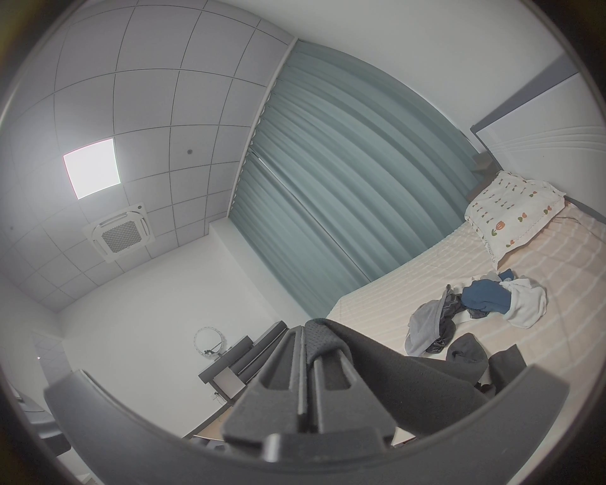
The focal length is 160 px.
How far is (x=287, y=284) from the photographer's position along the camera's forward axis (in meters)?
2.993

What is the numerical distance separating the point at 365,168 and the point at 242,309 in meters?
2.961

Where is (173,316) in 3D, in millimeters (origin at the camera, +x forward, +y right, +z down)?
(2208, -2222, 1267)

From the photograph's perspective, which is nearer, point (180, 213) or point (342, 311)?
point (342, 311)

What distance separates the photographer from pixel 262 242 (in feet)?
9.700

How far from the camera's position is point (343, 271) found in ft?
6.844

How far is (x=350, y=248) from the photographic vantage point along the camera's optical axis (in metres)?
1.901

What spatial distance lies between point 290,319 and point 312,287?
2.728 ft

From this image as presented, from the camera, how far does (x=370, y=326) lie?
2.963ft

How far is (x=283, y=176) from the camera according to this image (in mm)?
2071

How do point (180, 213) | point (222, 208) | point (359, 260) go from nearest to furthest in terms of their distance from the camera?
point (359, 260) < point (180, 213) < point (222, 208)

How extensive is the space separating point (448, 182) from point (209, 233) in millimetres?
3952

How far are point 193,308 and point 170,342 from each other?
2.343 feet

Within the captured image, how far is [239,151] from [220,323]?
2.889m

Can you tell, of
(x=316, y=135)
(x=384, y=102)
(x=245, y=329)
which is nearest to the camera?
(x=384, y=102)

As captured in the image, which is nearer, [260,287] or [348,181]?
[348,181]

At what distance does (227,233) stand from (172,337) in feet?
7.169

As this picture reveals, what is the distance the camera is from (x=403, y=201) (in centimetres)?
135.2

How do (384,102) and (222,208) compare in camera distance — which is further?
(222,208)

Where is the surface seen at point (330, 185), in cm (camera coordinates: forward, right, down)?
(173.7, 31.6, -63.4)

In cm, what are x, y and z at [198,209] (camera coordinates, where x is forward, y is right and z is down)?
(254.4, -183.6, -58.1)

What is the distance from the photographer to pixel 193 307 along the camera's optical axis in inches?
96.61

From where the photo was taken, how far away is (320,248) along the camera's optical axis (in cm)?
217.8
